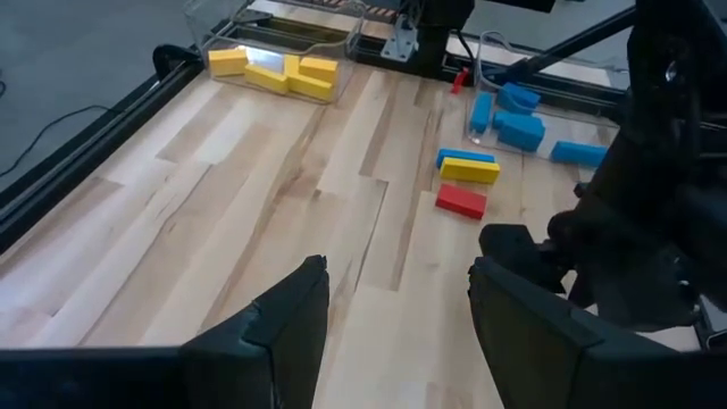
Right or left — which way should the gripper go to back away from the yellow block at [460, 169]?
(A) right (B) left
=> (B) left
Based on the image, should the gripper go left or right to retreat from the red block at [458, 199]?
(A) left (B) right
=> (A) left
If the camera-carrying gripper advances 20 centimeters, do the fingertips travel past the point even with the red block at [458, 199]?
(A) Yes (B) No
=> (B) No
